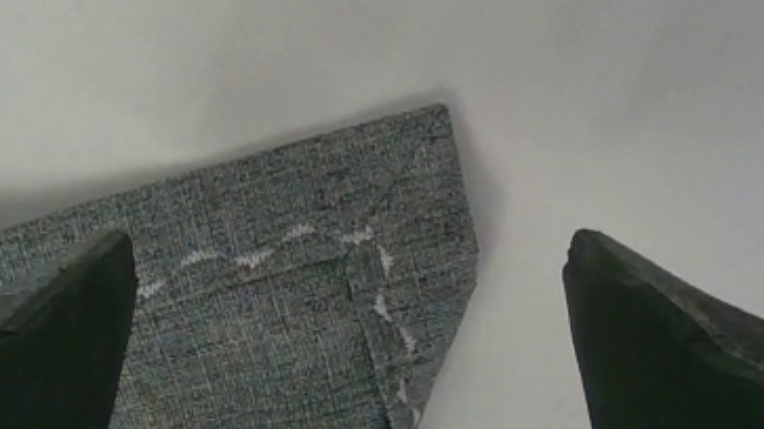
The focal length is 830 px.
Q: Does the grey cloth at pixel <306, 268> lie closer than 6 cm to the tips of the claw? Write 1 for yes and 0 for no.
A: 1
